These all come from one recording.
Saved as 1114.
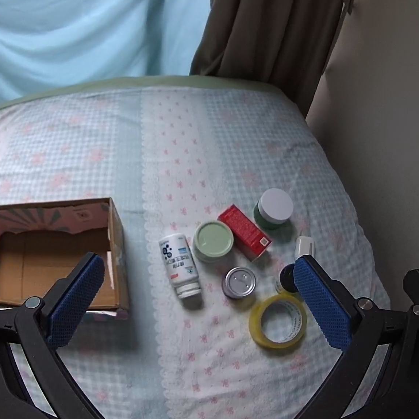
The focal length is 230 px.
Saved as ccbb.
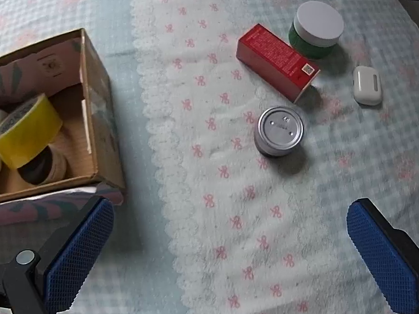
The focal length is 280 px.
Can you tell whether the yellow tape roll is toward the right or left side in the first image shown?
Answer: right
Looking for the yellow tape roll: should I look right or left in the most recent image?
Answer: left
